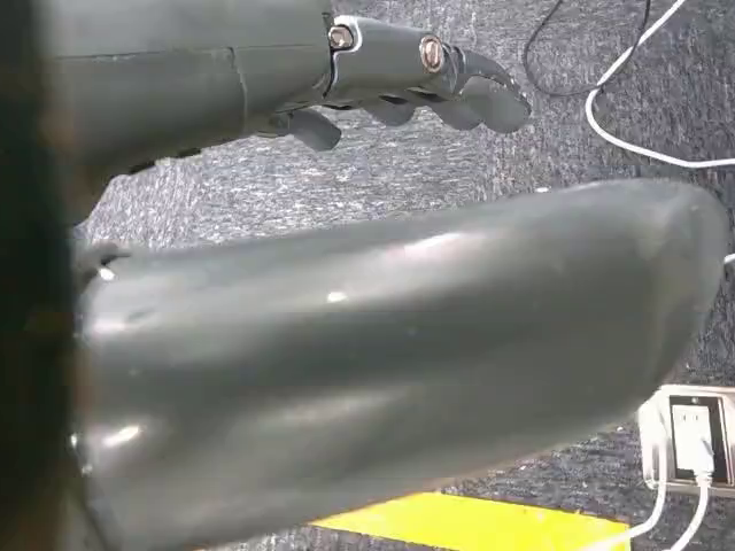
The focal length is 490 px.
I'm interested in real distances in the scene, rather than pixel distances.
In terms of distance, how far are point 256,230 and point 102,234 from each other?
0.922 feet

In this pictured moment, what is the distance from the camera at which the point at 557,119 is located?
0.614 metres

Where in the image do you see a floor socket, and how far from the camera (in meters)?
(704,441), 0.449 meters

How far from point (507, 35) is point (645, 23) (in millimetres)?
178

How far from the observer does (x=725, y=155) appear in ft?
1.710

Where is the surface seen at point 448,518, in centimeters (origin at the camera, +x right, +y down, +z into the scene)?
(8.9, 26.5, 52.7)

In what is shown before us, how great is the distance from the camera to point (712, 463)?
441 millimetres

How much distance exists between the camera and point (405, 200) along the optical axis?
66.5 cm

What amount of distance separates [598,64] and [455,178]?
9.23 inches

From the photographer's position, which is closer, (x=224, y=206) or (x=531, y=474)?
(x=531, y=474)

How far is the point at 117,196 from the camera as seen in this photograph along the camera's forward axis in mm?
839

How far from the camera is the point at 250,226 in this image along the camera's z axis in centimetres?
73.0

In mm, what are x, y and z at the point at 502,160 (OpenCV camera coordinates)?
(176, -150, 630)

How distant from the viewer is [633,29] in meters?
0.609

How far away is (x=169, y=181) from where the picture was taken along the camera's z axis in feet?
2.662

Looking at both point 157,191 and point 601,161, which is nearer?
point 601,161

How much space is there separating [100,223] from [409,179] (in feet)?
1.702
